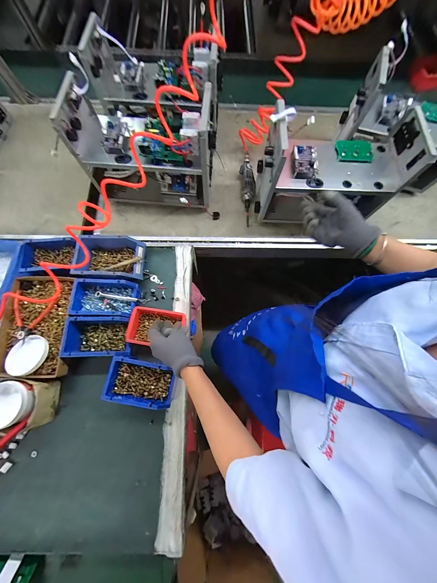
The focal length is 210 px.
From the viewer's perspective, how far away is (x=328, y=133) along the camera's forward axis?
0.881 meters

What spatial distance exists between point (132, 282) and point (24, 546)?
63.6cm

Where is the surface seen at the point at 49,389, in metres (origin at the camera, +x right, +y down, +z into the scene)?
(-0.425, 0.248, 0.522)

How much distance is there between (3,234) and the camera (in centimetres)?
69.3

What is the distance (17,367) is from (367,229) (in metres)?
0.856

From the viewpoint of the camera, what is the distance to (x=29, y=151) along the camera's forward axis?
790 millimetres

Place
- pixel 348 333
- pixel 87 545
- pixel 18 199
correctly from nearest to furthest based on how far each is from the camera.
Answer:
1. pixel 348 333
2. pixel 87 545
3. pixel 18 199

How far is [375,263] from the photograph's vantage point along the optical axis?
40.9 centimetres

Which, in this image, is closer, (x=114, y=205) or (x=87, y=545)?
(x=87, y=545)

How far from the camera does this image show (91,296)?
0.593 m

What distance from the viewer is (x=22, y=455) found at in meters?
0.517

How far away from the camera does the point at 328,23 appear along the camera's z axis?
55.1 centimetres

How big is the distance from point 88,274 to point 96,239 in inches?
4.48

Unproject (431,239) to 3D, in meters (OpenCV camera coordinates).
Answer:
(0.753, -0.185, 0.735)

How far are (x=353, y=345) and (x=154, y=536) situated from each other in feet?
2.024

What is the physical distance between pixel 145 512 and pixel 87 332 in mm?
458

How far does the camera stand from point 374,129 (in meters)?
0.641

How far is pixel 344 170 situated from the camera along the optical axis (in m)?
0.593

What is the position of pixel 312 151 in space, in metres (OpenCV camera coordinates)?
(0.260, -0.388, 0.577)

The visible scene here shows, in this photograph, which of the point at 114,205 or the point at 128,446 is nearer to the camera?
the point at 128,446

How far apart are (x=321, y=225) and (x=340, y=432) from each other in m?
0.398

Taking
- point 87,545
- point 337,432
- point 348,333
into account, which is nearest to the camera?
point 337,432

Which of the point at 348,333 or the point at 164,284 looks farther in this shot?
the point at 164,284
